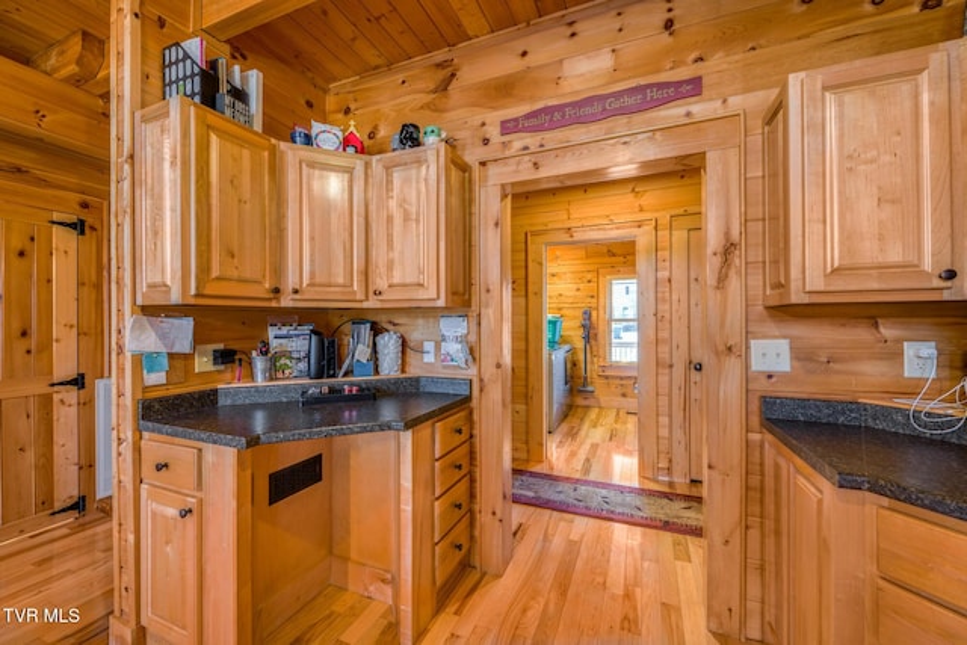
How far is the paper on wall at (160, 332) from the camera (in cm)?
164.1
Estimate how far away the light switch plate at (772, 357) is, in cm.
161.3
